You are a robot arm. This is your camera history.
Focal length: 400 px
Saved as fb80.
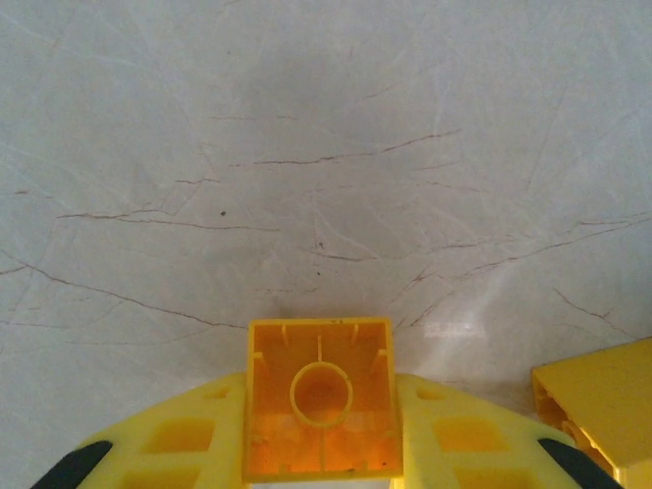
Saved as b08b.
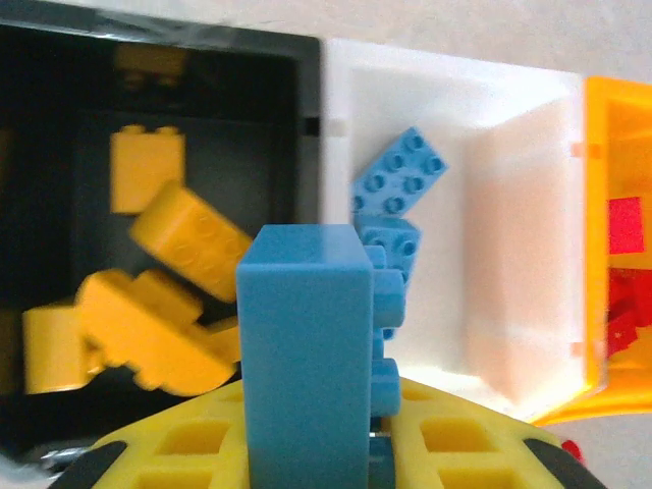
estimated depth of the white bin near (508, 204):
0.212 m
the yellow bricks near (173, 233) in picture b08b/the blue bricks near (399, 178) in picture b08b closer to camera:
the yellow bricks
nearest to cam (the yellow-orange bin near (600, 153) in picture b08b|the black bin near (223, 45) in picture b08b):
the black bin
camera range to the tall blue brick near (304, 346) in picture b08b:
0.058 m
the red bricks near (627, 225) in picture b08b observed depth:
0.226 m
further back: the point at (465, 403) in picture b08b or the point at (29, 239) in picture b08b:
the point at (29, 239) in picture b08b
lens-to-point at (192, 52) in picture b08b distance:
0.143 m
